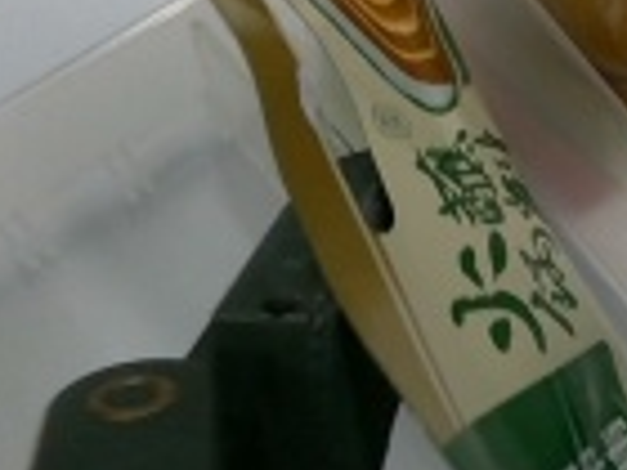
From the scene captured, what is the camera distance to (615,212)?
0.210m

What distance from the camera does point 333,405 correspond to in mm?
75

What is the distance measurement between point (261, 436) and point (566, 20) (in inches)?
5.48

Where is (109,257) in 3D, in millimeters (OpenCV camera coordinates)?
(-44, 4, 239)

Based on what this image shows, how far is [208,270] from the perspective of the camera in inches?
9.40

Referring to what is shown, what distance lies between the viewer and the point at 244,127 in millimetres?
245

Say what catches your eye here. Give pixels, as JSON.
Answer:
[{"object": "clear divider", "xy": [597, 203]}, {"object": "green-and-white snack packet", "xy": [508, 337]}]

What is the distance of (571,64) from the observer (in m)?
0.190

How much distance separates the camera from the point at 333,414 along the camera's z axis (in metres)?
0.075

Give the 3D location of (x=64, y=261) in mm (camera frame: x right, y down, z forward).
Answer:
(-53, 5, 238)

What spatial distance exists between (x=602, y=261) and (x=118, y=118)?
0.115m

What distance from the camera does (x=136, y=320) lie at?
0.774 feet

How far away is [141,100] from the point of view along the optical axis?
8.85 inches

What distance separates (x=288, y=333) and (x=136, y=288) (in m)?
0.167
